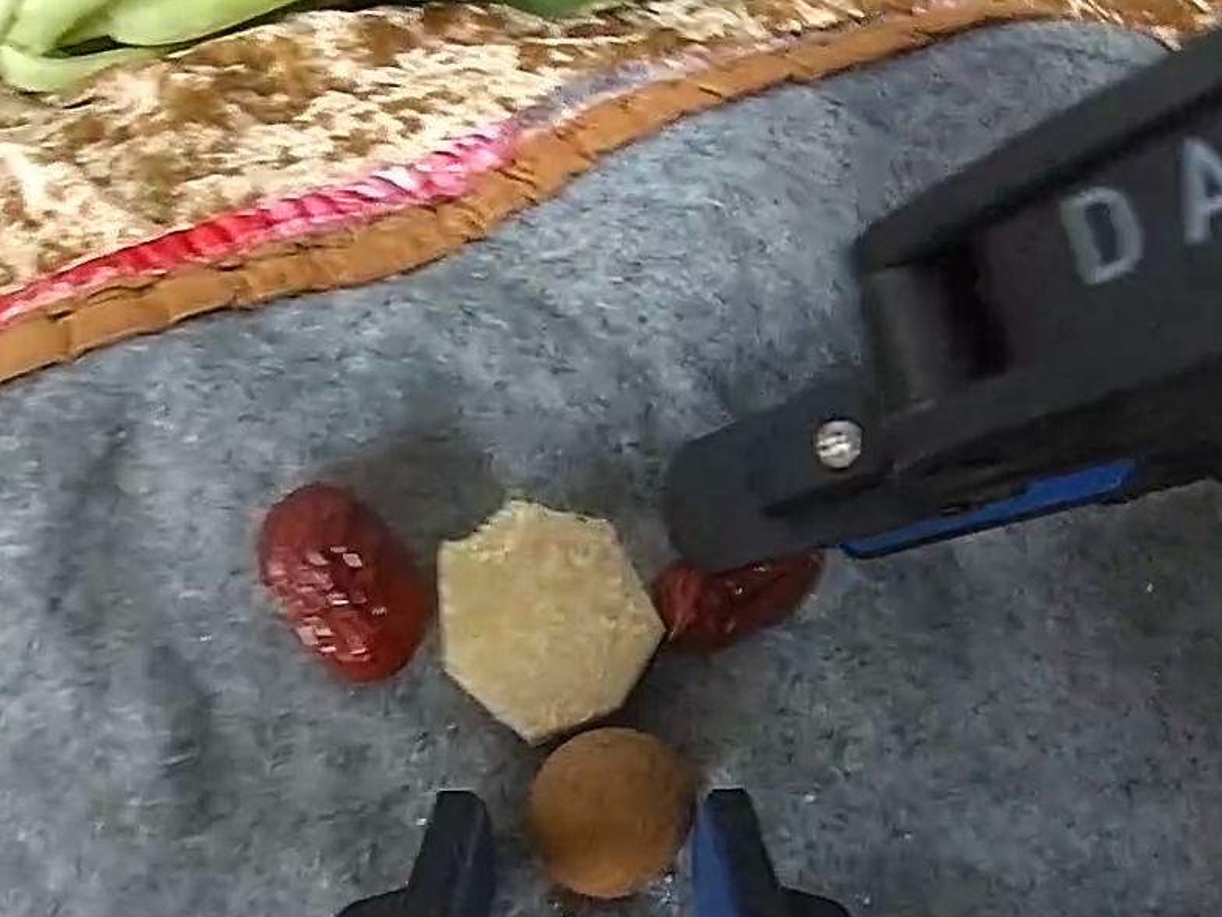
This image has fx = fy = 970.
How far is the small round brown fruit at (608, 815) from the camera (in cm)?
12.8
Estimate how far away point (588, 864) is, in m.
0.119
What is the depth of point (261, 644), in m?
0.131
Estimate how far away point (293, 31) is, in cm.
20.1
